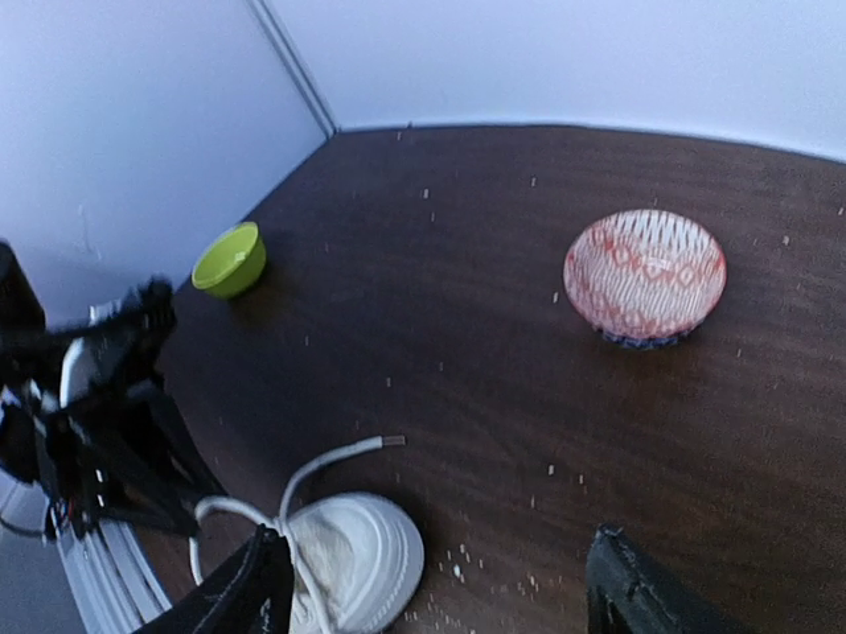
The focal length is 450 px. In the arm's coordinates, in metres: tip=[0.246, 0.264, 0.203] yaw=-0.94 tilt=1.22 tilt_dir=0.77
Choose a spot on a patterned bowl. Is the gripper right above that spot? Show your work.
Patterned bowl: at (644, 270)
Spot straight below the gripper: (551, 615)
Error right in the image: about 0.121 m
Error up in the image: about 0.234 m
Image right, in the arm's axes = (cos(yaw), sin(yaw)) = (cos(-0.94), sin(-0.94)) = (0.590, -0.808)
Image up, in the arm's axes = (-sin(yaw), cos(yaw)) = (0.808, 0.590)
Move = error right * image right + error up * image up = 0.121 * (0.590, -0.808) + 0.234 * (0.808, 0.590) = (0.260, 0.040) m
Target = tip + move = (0.246, 0.264) + (0.260, 0.040) = (0.506, 0.304) m
Length of the move = sqrt(0.260^2 + 0.040^2) = 0.263 m
Lined up (within 0.02 m)? 0.263 >= 0.02, so no
